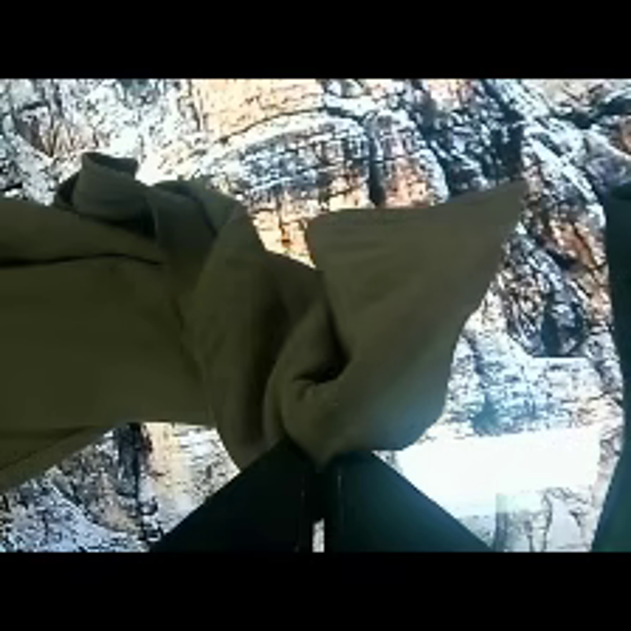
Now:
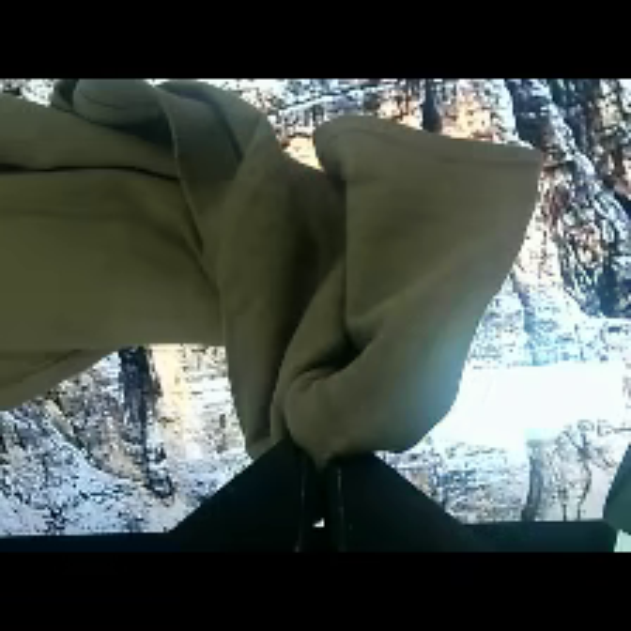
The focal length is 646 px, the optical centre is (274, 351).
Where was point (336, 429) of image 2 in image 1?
moved
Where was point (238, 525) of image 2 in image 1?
on the gripper
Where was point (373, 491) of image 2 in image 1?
on the gripper
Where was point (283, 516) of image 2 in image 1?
on the gripper
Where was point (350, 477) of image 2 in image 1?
on the gripper
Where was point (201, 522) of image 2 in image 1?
on the gripper
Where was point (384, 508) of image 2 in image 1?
on the gripper
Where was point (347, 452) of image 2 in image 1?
on the gripper
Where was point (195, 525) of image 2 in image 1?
on the gripper
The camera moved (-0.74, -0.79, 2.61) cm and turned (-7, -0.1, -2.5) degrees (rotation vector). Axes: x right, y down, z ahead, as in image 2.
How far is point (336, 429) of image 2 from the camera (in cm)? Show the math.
Same point in image 1: it moved, so can't triangulate
Depth by eye ≈ 14.3 cm
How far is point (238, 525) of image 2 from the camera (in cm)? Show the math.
Same point in image 1: it moves with the camera, so can't triangulate
Depth by eye ≈ 10.6 cm
